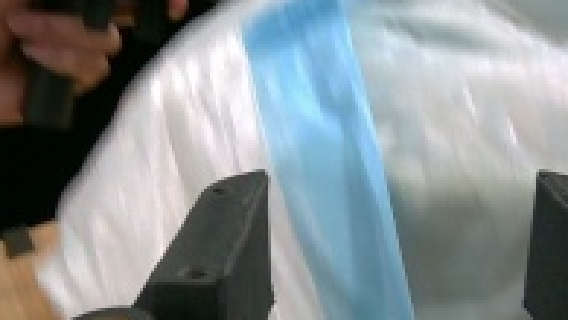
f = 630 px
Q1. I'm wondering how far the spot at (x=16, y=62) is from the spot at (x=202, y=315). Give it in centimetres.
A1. 30.7 centimetres

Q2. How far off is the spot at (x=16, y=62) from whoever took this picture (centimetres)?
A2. 34.1 centimetres

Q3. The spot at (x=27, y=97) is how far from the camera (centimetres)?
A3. 34.2 centimetres

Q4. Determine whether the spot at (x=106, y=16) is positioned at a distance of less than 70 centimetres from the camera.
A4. yep

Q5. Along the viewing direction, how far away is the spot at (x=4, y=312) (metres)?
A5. 0.447 metres

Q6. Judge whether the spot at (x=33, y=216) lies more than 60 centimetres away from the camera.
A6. yep

